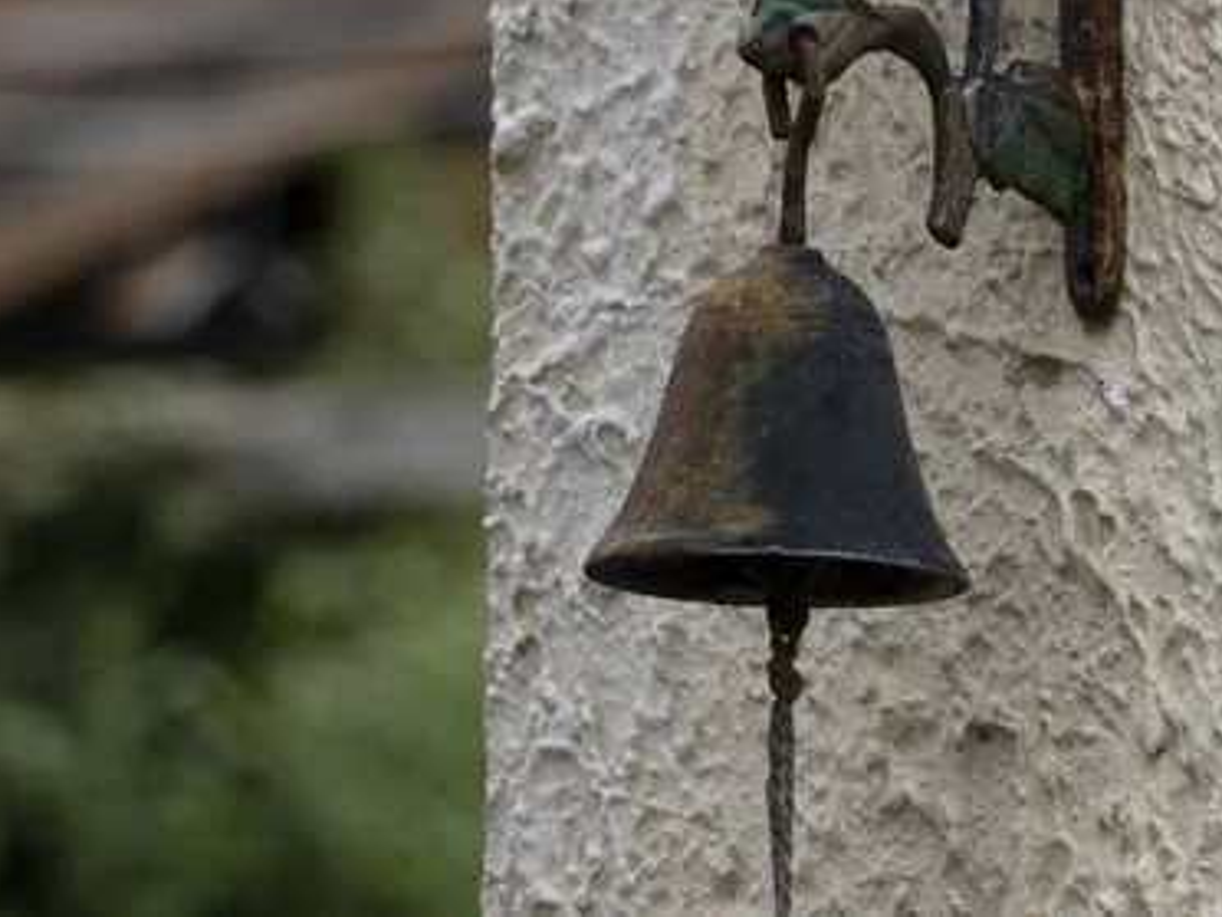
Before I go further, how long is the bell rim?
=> 0.3 feet
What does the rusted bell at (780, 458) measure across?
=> 0.3 feet
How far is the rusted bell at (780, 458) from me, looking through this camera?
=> 4.5 feet
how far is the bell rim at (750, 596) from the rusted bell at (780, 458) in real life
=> 0.2 feet
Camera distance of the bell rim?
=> 4.6 feet
